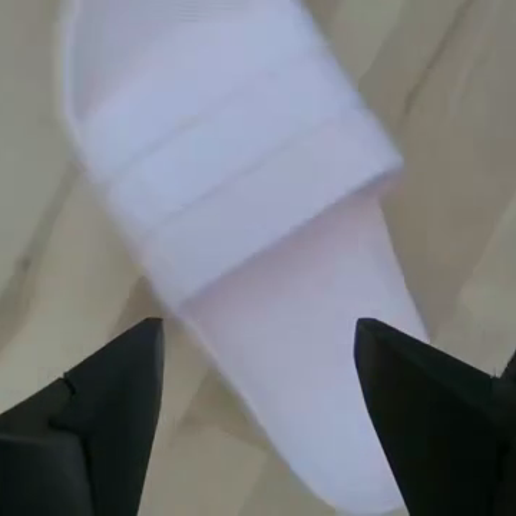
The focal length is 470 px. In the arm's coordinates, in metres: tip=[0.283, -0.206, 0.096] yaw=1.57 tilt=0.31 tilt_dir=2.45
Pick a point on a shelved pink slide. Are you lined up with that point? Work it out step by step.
Shelved pink slide: at (238, 151)
Spot straight below the gripper: (202, 279)
Gap right in the picture ≈ 0.002 m
Gap up in the picture ≈ 0.050 m
Picture right, in the arm's axes = (cos(yaw), sin(yaw)) = (cos(1.57), sin(1.57)) = (0.001, 1.000)
Picture up, in the arm's axes = (-sin(yaw), cos(yaw)) = (-1.000, 0.001)
Move = gap right × picture right + gap up × picture up = 0.002 × (0.001, 1.000) + 0.050 × (-1.000, 0.001) = (-0.050, 0.002) m
Goal = tip + move = (0.283, -0.206) + (-0.050, 0.002) = (0.233, -0.204) m
Distance to move = √((-0.050)² + 0.002²) = 0.050 m
Lined up (within 0.02 m)? 0.050 ≥ 0.02, so no
